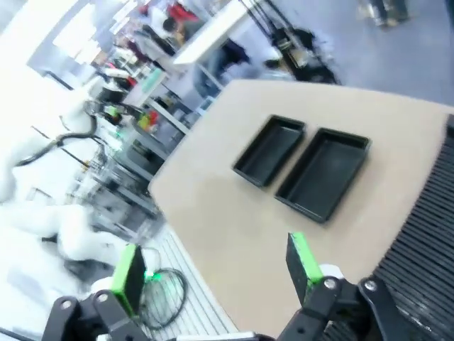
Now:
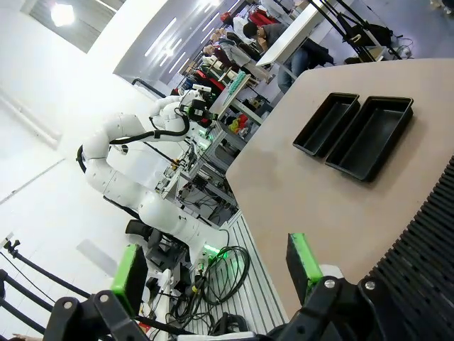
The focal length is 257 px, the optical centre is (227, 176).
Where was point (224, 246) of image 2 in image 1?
[156, 267]
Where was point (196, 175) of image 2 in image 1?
[108, 177]
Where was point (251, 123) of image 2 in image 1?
[161, 119]
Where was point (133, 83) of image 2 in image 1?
[43, 75]
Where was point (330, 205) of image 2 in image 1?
[284, 242]
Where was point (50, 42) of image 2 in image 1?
out of view
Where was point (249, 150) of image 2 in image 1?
[175, 165]
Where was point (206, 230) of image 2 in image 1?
hidden
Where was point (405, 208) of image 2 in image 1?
[365, 251]
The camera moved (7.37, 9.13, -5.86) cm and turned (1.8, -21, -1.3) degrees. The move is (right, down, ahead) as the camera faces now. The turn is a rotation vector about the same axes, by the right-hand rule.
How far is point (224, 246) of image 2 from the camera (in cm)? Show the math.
Match in image 1: (156, 267)
Lens distortion: too large to triangulate
Estimated depth ≈ 102.3 cm
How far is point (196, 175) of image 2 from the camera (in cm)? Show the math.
Match in image 1: (108, 177)
Lens distortion: too large to triangulate
Estimated depth ≈ 284.7 cm
